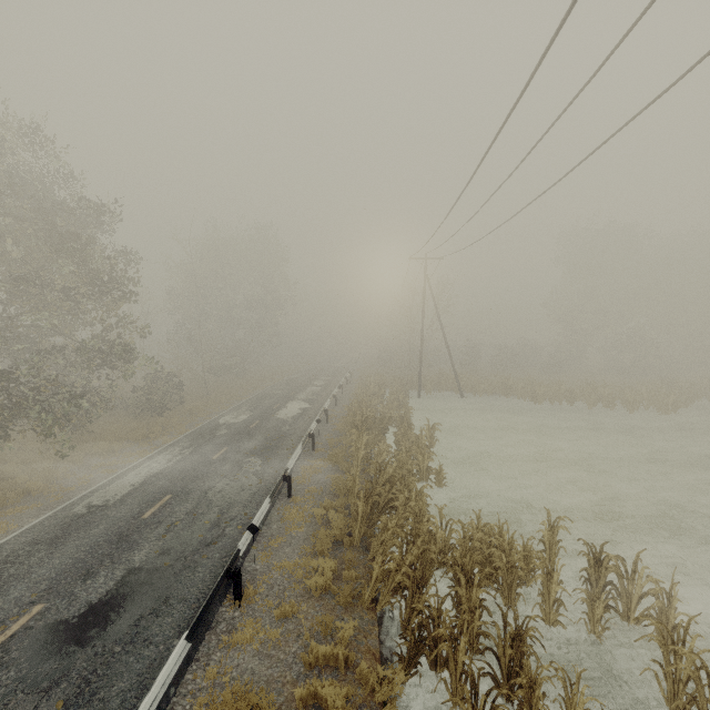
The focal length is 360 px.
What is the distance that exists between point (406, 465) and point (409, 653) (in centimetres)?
713

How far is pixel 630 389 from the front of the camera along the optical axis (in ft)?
80.1

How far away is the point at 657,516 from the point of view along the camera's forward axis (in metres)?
12.3

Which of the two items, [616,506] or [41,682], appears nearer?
[41,682]

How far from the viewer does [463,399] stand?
30.7 metres

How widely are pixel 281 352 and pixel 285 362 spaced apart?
2.55 meters

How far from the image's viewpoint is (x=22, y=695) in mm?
5898

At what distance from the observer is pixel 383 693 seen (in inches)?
238

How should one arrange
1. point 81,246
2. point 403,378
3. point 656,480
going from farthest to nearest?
1. point 403,378
2. point 81,246
3. point 656,480

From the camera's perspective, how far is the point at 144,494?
514 inches

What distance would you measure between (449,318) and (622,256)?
2790 cm

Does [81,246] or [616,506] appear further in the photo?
[81,246]

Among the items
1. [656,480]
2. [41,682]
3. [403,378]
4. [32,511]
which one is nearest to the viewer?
[41,682]

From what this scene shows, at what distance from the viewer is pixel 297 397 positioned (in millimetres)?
30344

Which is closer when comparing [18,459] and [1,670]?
[1,670]

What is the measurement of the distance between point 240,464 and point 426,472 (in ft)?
26.7

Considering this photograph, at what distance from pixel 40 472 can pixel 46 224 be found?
35.3ft

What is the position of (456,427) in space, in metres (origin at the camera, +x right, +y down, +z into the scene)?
(6.65, 4.76, 23.27)

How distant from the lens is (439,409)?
1094 inches

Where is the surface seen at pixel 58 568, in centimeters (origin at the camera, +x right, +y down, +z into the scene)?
(-755, 543, 903)
